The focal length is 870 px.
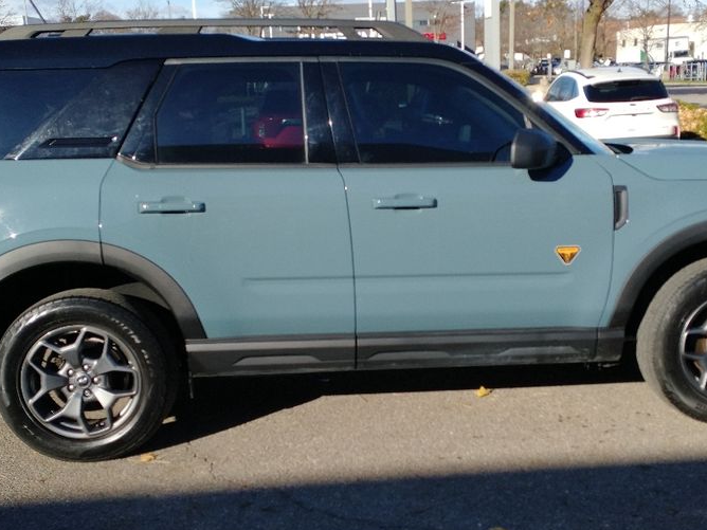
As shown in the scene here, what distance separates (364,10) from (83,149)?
198 ft

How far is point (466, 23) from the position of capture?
232ft

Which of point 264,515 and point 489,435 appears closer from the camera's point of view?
point 264,515

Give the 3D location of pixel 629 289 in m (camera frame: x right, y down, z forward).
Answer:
(1.30, 0.12, 4.09)

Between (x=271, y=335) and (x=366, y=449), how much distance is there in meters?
0.70

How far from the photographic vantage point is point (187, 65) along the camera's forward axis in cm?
407

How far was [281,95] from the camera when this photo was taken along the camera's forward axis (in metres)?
4.09

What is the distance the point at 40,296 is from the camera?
4325 mm

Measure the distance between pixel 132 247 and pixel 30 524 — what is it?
48.5 inches

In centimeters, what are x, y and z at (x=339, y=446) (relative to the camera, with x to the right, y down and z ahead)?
(-7, 87, 417)

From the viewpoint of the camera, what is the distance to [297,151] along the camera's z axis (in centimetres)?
405

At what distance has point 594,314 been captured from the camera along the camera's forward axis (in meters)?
4.12

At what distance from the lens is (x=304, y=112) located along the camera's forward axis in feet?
13.3

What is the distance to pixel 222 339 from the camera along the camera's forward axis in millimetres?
4084

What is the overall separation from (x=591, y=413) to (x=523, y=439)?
0.51m

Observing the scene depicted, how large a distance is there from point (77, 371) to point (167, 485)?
2.24ft

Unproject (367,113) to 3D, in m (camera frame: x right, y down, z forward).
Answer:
(0.07, -0.71, 4.09)

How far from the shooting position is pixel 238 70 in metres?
4.09

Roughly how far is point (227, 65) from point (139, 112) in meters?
0.46
